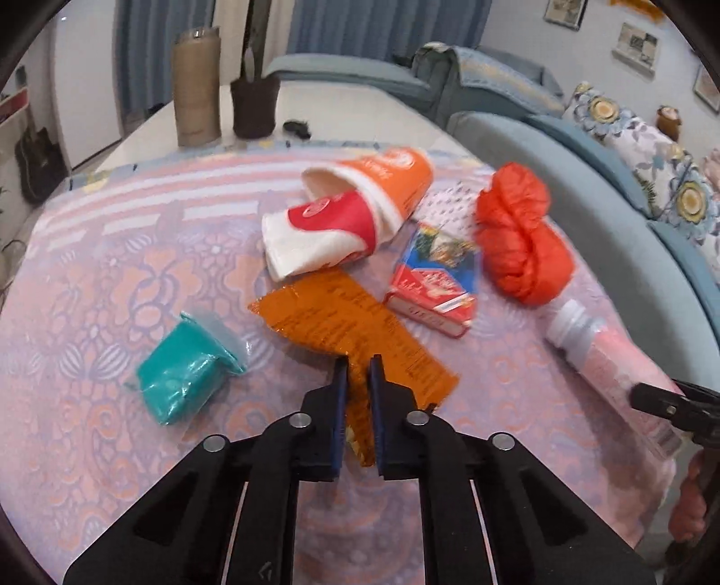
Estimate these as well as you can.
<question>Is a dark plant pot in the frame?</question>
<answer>Yep</answer>
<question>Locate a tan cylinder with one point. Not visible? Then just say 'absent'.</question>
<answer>(198, 86)</answer>
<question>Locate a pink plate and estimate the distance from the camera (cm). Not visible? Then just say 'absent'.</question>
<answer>absent</answer>
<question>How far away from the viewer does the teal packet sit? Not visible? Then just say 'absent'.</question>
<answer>11.0 centimeters</answer>
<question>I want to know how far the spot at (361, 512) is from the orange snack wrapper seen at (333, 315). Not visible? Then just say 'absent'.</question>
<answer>10.4 centimeters</answer>
